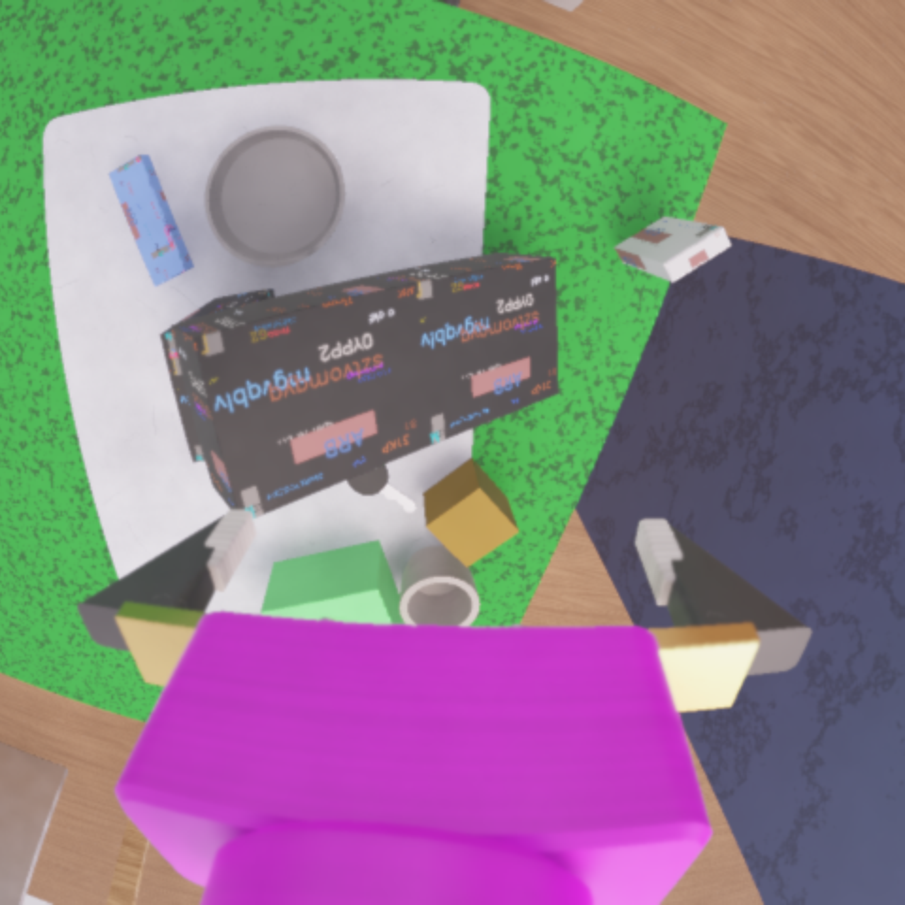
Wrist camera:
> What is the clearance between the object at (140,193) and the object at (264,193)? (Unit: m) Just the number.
0.023
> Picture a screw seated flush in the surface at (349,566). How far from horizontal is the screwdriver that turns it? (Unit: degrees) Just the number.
0
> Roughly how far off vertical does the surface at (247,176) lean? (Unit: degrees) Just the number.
90
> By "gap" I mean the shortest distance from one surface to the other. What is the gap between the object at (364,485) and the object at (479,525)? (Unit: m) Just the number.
0.008
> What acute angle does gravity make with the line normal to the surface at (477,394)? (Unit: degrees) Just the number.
33
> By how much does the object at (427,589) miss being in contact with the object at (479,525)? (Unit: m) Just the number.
0.010
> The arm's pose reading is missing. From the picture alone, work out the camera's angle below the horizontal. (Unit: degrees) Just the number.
64
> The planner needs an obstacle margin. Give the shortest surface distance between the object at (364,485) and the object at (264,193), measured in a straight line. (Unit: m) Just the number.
0.124
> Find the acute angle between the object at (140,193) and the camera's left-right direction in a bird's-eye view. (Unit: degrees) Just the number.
71
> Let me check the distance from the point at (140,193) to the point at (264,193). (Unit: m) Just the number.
0.070
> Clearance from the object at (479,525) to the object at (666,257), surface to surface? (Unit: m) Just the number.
0.149
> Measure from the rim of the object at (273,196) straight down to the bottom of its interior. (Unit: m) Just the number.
0.012
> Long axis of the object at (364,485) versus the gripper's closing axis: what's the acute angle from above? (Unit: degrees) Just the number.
33
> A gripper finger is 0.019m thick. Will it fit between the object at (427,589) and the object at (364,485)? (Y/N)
Y.
